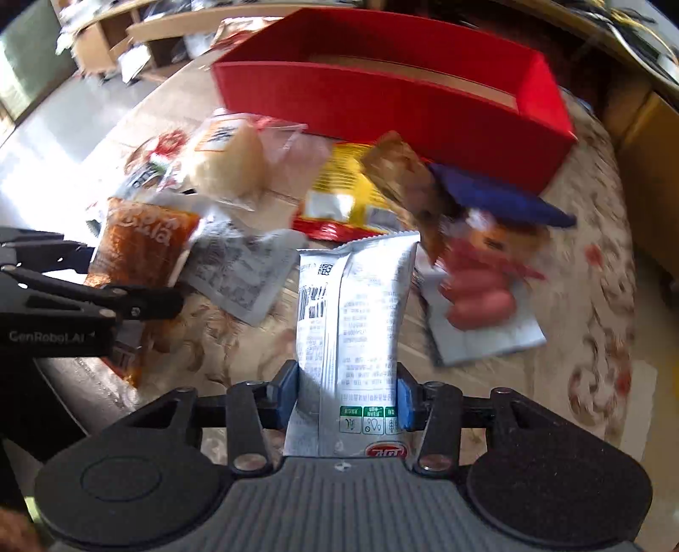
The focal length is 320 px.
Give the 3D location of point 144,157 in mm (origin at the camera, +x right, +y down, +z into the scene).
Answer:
(-198, -138, 250)

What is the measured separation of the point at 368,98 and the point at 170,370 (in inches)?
9.05

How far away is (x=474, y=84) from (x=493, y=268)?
0.861 feet

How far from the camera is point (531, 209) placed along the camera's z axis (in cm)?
14.6

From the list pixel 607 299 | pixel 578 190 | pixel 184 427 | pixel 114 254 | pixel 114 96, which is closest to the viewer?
pixel 184 427

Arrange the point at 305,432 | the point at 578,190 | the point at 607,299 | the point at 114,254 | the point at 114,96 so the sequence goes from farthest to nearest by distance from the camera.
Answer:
the point at 114,96 → the point at 578,190 → the point at 607,299 → the point at 114,254 → the point at 305,432

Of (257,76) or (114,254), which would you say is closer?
(114,254)

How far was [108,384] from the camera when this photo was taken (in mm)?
174

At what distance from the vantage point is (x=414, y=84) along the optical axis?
17.1cm

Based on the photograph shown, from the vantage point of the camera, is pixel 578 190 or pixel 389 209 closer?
pixel 389 209

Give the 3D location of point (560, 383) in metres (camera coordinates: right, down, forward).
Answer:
(0.143, 0.058, 0.166)

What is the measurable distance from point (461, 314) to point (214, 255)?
0.517 ft

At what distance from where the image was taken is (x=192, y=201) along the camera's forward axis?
0.21 metres

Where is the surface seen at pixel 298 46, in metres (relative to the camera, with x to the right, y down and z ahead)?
(-0.053, -0.302, 0.294)

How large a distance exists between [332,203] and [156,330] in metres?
0.14

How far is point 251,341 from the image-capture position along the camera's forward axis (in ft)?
0.61

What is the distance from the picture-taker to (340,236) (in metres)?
0.20

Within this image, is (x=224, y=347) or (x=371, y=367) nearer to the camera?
(x=371, y=367)

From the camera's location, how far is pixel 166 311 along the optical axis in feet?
0.52

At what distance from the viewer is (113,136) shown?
27.4 centimetres

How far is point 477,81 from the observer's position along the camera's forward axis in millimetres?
284

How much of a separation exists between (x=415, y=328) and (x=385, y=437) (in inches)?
3.34

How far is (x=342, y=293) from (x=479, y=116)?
0.16 metres
